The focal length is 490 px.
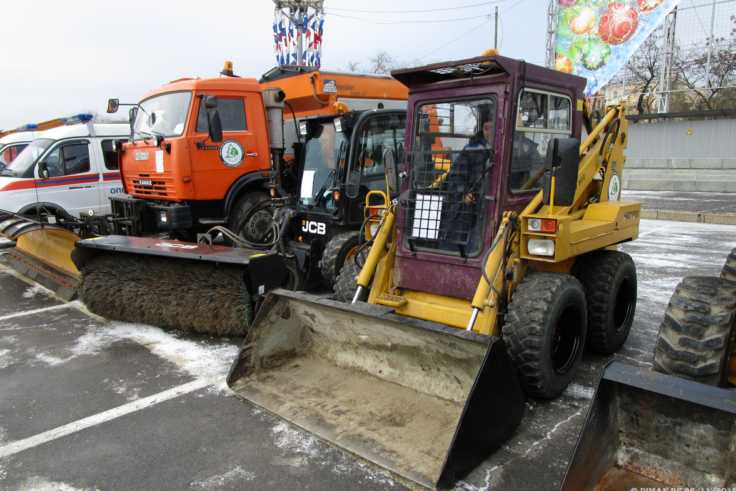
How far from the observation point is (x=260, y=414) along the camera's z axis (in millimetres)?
3517

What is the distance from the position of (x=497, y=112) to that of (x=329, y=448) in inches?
99.0

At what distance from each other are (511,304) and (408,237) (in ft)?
3.20

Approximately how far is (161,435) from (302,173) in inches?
140

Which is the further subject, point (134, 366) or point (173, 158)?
point (173, 158)

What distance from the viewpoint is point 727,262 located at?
3527 millimetres

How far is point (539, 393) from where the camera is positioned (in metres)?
3.35

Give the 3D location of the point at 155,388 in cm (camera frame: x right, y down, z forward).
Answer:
(-173, 116, 397)

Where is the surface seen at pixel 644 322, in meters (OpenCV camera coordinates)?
(2.96, 0.82, 5.25)

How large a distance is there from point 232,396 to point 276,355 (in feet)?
1.45

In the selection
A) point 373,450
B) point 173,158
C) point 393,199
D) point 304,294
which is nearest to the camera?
point 373,450

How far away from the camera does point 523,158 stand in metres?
3.65

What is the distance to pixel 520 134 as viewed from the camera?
3.55 meters

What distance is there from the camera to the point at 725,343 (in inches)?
90.6

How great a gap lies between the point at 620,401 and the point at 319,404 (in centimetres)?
189

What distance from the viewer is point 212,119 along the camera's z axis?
6.98 meters

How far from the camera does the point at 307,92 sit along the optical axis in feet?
25.0

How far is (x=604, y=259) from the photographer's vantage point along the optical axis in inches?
166

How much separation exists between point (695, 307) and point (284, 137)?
6858mm

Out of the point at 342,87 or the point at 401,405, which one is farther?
the point at 342,87

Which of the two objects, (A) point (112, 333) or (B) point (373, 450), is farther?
(A) point (112, 333)

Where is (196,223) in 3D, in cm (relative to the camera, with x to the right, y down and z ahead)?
(-260, -33, 740)

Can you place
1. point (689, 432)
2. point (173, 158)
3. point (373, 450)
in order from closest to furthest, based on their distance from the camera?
point (689, 432), point (373, 450), point (173, 158)
